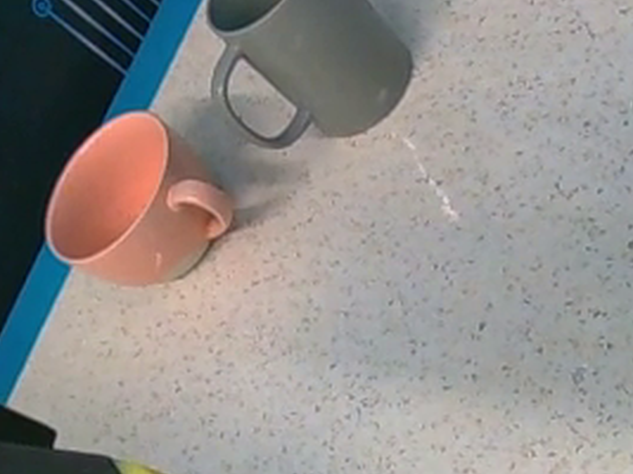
distance camera the point at (162, 268)
(Unit: millimeters)
633
From the camera, how far is the point at (103, 292), in millimeters?
715
Camera-wise, the point at (506, 212) or the point at (60, 98), which is closer?
point at (506, 212)
distance from camera to the point at (617, 250), in millimeters?
465
I'm trying to tell which is farther from the camera, the point at (333, 143) or the point at (627, 465).
point at (333, 143)
If I drew a straight line from the point at (506, 212) to the point at (60, 98), how long would it be, in millimeters?
466
